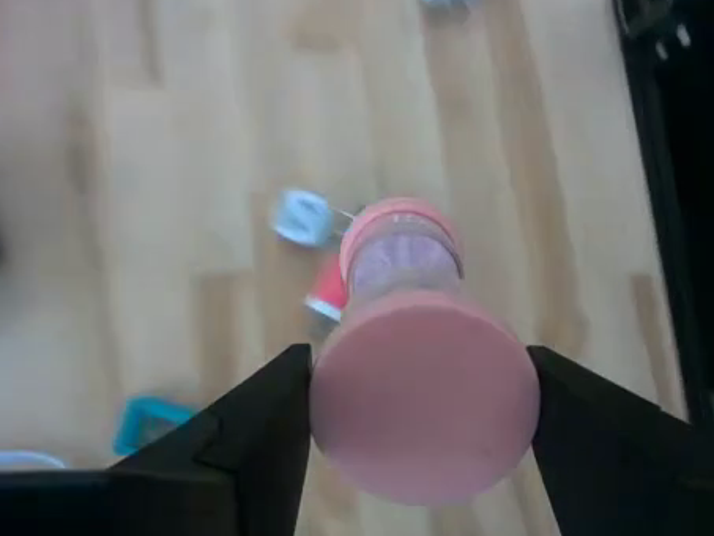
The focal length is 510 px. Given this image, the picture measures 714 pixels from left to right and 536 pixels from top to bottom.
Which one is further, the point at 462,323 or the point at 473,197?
the point at 473,197

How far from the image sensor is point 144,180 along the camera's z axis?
364 mm

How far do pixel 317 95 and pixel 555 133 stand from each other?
0.188 metres

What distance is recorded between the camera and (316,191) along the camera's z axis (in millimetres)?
374

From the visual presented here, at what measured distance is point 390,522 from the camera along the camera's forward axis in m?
0.341

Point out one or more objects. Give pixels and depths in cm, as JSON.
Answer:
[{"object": "bench", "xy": [177, 226], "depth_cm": 36.1}, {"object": "pink roll", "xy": [416, 368], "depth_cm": 9.3}]

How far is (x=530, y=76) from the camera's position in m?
0.405

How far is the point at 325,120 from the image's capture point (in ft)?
1.259

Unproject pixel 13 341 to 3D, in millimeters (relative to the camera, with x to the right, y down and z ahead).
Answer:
(-226, 48, 338)

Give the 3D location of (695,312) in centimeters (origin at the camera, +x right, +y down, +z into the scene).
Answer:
(26.3, 3.5, 38.6)

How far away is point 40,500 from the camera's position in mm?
35

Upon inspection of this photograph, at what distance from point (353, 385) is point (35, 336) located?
32.5 centimetres

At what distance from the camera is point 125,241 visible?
356mm

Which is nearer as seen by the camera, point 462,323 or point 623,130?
point 462,323

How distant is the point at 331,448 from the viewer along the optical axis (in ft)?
0.322

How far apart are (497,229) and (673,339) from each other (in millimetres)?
160

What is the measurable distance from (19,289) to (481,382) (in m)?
0.353
